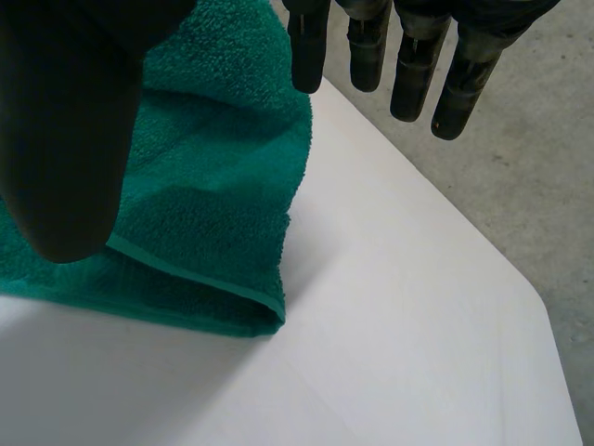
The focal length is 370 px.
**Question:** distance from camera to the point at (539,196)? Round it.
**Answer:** That's 60 centimetres.

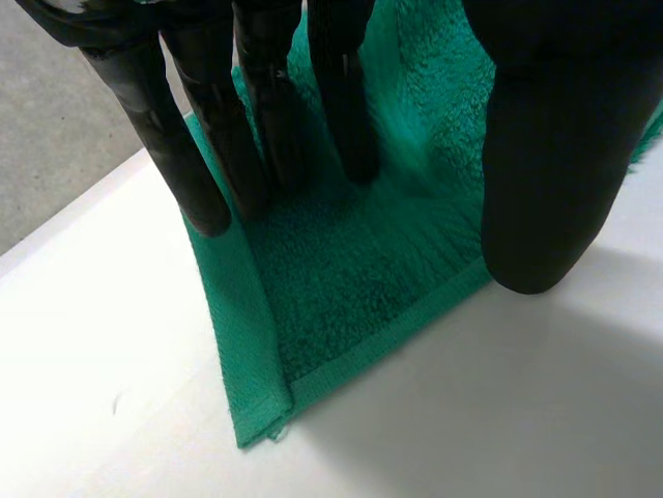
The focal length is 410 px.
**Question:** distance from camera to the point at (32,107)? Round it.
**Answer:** That's 52 centimetres.

